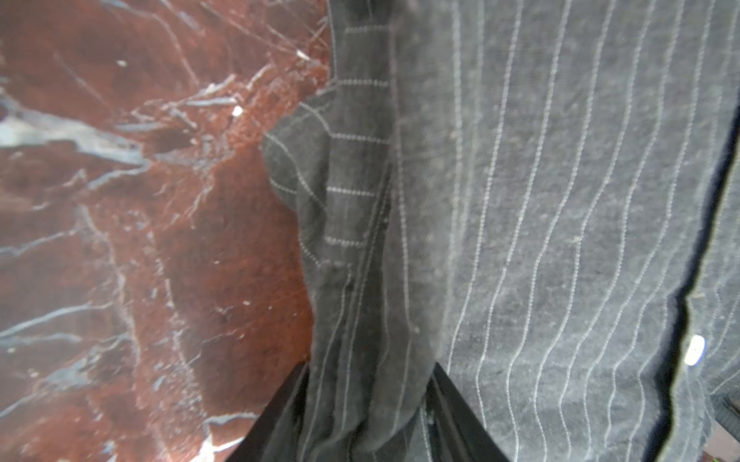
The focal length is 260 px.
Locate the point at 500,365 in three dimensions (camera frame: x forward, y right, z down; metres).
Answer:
(0.100, 0.051, 0.048)

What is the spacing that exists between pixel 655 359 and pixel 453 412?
0.340 ft

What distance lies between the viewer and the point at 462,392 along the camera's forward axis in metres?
0.10

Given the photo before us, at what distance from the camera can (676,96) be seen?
70 mm

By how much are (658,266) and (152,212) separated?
165 millimetres

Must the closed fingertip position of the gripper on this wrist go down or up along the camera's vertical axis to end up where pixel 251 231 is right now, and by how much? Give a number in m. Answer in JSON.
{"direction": "up", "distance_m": 0.050}

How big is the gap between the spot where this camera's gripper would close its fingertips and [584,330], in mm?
84

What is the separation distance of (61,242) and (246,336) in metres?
0.06

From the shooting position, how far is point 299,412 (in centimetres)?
7.9

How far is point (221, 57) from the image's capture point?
0.245 feet

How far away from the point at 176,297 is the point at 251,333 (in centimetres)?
2.6

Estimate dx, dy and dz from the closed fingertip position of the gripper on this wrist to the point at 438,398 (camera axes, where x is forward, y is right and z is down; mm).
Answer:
(-20, 21, -6)

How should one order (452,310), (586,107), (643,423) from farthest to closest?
1. (643,423)
2. (452,310)
3. (586,107)

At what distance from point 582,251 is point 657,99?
0.04 m

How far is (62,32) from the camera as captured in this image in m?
0.07

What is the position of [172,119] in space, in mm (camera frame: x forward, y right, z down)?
(74, -56, -30)

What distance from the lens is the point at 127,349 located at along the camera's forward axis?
0.08 metres

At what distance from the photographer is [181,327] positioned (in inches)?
3.31

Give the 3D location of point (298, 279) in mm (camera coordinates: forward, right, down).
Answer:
(92, -25, 16)

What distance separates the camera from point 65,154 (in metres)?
0.07

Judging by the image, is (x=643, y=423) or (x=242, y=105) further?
(x=643, y=423)

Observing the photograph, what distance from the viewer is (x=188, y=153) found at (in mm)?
77

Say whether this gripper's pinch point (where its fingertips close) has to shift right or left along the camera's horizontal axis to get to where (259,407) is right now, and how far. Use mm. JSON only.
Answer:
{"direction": "left", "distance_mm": 40}

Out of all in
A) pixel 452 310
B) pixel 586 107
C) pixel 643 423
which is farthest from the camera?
pixel 643 423

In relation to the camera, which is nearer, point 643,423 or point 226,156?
point 226,156

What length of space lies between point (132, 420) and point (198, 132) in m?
0.09

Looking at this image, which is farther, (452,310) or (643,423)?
(643,423)
